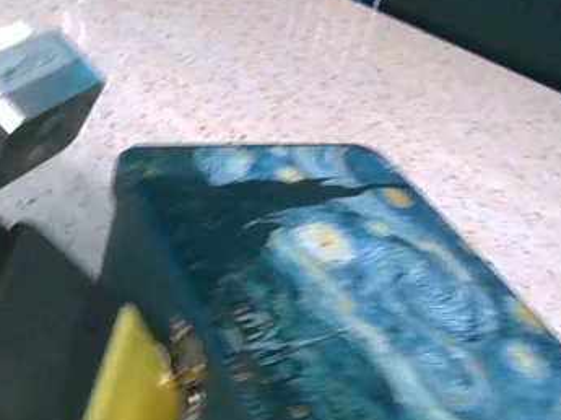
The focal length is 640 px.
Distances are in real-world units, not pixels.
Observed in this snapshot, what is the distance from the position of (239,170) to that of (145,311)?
6.9 cm

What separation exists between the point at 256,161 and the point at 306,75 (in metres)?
0.252

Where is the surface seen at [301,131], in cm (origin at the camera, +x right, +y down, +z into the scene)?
(1.4, -5.3, 43.5)

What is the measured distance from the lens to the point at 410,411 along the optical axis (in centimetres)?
18.7

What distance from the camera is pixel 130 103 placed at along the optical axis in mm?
422

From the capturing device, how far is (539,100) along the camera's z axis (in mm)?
535

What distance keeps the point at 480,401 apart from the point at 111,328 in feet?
0.376

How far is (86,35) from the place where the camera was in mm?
481

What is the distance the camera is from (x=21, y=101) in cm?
17.6

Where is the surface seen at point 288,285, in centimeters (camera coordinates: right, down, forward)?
(0.2, 2.5, 21.0)

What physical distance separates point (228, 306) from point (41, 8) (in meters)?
0.402

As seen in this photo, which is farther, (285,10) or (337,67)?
(285,10)

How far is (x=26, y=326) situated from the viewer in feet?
0.491

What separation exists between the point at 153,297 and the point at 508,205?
281 mm

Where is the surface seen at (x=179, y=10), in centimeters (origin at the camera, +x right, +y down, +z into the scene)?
(-8.6, -16.9, 54.2)

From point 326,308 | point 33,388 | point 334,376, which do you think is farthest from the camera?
point 326,308

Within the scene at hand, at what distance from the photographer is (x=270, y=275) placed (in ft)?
0.691

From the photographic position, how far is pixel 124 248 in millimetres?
226

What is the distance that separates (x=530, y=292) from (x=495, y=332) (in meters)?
0.150

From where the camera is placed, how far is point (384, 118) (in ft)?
1.537

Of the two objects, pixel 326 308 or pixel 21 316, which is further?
pixel 326 308

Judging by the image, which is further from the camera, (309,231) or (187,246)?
(309,231)

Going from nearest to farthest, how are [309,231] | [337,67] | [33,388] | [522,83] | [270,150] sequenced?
[33,388], [309,231], [270,150], [337,67], [522,83]
